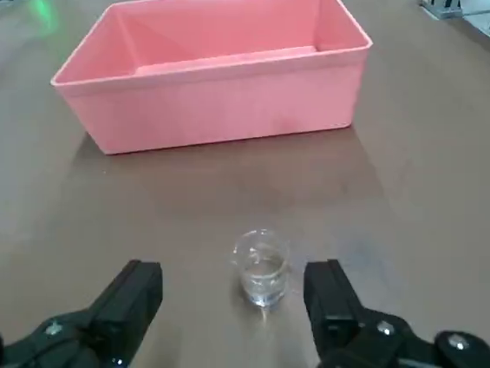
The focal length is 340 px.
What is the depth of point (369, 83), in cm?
46.2
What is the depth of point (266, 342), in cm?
23.3
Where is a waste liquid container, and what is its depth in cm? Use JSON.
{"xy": [210, 72], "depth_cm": 32.3}
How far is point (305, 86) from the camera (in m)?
0.344
